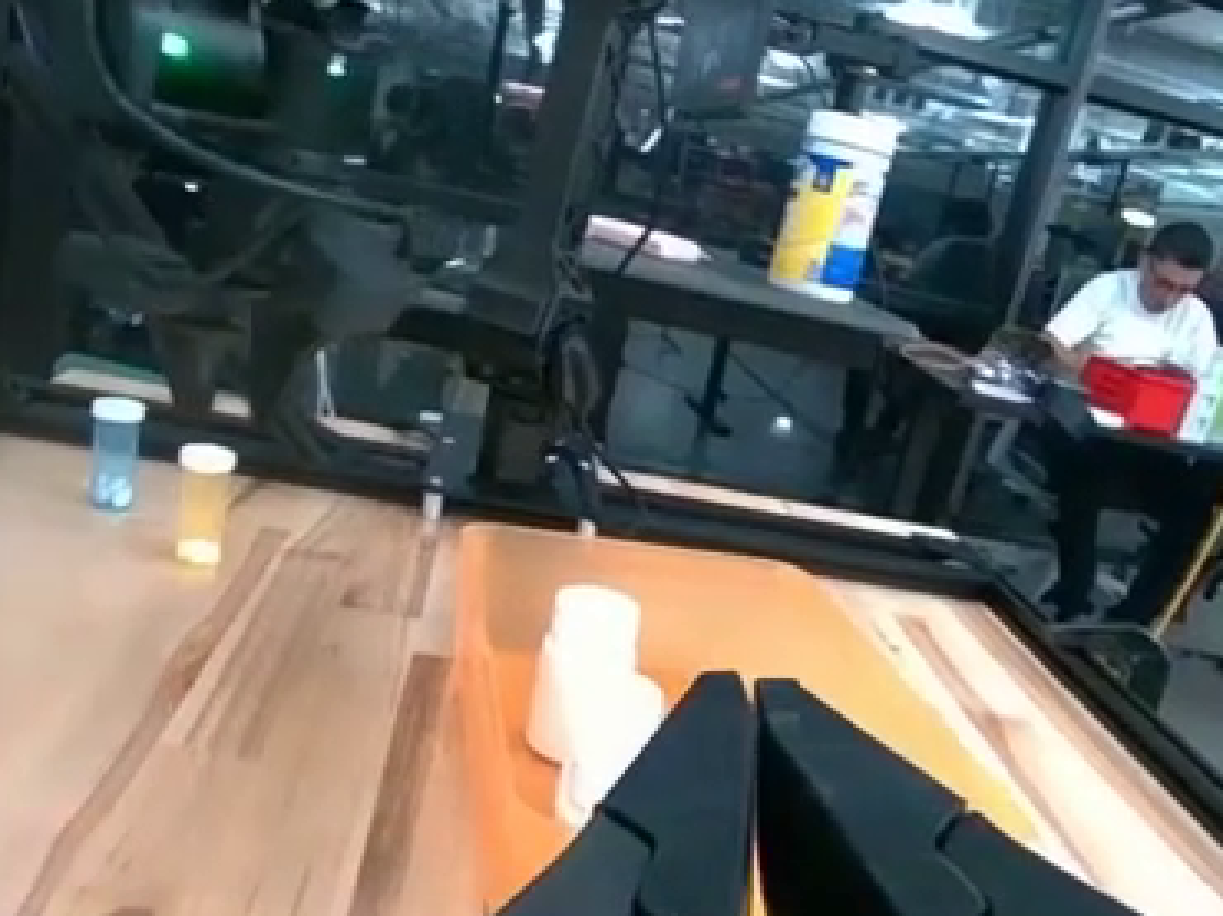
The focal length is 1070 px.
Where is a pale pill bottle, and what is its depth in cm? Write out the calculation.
Position in the image: (203, 461)
Edge pixels: (204, 564), (208, 445)
Apparent size = sqrt((208 - 204)^2 + (564 - 445)^2) = 119 px
Actual size ≈ 6.5 cm
Distance from the camera = focal length * actual size / apparent size = 1070 * 6.5 / 119 = 58.4 cm
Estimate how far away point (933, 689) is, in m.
0.638
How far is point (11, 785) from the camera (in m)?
0.373
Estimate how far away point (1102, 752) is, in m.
0.601
